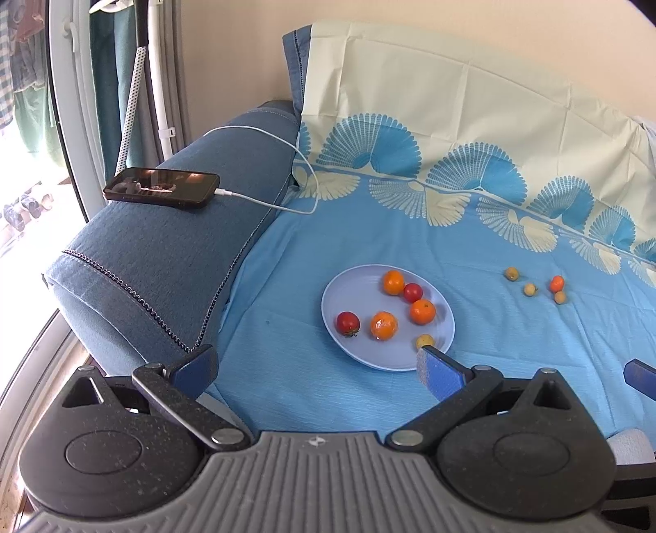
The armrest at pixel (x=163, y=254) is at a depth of 30.4 centimeters.
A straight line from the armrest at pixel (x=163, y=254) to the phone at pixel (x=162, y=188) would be 10.7 centimeters long.
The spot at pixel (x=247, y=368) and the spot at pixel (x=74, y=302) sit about 22.0 centimeters from each other.
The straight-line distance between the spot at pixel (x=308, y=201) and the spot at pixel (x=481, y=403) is 63.5 centimeters.
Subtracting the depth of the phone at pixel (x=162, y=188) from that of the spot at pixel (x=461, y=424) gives -28.3 centimeters.
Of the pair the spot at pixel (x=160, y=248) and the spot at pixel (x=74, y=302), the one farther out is the spot at pixel (x=160, y=248).
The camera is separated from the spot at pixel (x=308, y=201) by 67.1 centimeters.
